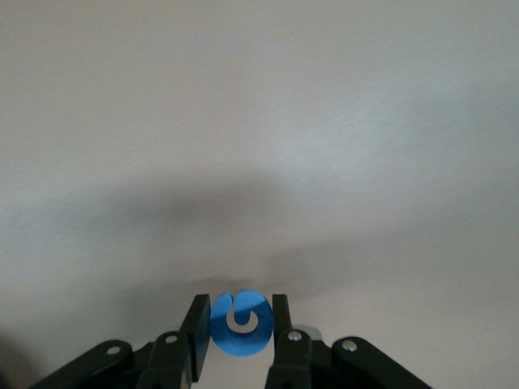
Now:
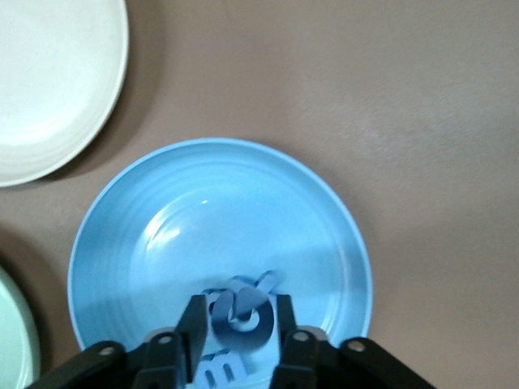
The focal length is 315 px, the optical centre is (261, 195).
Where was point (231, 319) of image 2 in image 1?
moved
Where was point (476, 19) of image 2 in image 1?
[124, 194]
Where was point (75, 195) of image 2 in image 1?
out of view
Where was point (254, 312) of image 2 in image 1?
moved
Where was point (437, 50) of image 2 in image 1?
[87, 225]
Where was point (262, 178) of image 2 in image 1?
out of view
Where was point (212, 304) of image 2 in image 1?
moved
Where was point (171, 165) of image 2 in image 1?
out of view
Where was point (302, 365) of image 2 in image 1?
on the gripper
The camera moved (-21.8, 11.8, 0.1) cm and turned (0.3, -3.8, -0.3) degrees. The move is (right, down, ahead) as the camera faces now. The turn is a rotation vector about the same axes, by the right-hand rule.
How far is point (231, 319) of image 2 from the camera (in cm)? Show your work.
Match in image 1: it moved, so can't triangulate
Estimated depth ~ 15.5 cm
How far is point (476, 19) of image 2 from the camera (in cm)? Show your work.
Match in image 1: (124, 194)
Lens distortion: small
Without the rotation = (124, 194) rotated by (-0.3, 3.8, 0.3) degrees = (148, 195)
Shift in x = 148 - 476 = -328 px
Pixels from centre = 148 - 261 = -113 px
Depth = (focal length * move right - pixels from centre * move ahead) / shift = (315 * (-21.8) - (-113) * 0.1) / (-328) = (-6867 - (-11.3)) / (-328) = -6855.7 / (-328) = 20.9 cm
